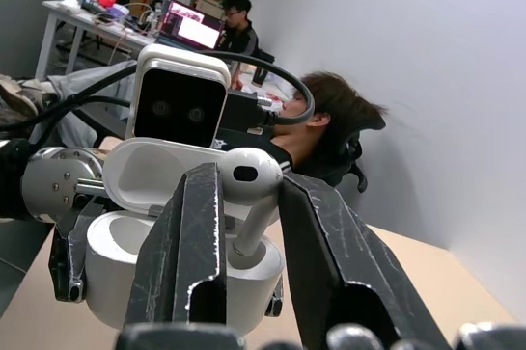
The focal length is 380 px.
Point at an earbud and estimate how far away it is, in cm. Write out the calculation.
Position in the image: (252, 175)
Endpoints: (246, 148), (256, 202)
Apparent size = sqrt((256 - 246)**2 + (202 - 148)**2) = 55 px
True size ~ 1.5 cm
Distance = focal length * true size / apparent size = 380 * 1.5 / 55 = 10.4 cm
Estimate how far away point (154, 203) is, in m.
0.14
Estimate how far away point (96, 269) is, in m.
0.11
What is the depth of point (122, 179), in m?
0.14
